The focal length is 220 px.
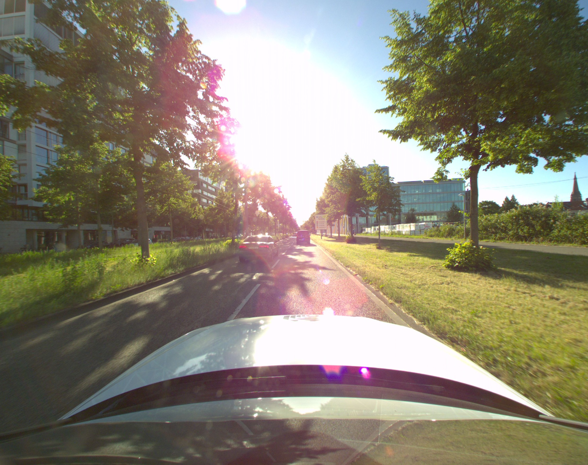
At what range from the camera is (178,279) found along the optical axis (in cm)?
718

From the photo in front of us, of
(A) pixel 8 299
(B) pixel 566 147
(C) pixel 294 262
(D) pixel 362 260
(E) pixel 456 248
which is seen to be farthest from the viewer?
(C) pixel 294 262

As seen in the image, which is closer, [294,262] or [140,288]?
[140,288]

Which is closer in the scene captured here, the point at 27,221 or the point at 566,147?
the point at 566,147

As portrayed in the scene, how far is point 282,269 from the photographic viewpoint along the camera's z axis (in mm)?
8983

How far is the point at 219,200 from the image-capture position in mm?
45325

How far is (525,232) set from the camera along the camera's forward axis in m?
16.0

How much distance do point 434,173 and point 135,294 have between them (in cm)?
1170

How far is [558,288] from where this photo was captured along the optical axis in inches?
211

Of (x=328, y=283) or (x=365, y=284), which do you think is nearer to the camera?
(x=365, y=284)

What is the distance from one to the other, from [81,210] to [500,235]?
45.6 m

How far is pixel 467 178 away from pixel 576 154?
2623 mm

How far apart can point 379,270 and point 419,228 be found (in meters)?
32.0

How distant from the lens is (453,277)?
6.70 m

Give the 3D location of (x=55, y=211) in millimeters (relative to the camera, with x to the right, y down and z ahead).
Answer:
(-30694, -2388, 27840)

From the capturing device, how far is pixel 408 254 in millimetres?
12870

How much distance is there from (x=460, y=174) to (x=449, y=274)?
380 cm

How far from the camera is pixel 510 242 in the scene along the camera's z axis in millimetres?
16176

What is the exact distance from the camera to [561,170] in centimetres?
694

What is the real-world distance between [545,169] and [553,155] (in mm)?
456

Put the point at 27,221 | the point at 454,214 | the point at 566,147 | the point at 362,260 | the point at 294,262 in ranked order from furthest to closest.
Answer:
the point at 454,214, the point at 27,221, the point at 294,262, the point at 362,260, the point at 566,147

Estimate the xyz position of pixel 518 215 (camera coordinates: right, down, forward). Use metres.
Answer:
(16.95, -1.21, 16.90)

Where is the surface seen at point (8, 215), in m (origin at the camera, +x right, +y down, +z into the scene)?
(-28.44, -1.55, 21.57)
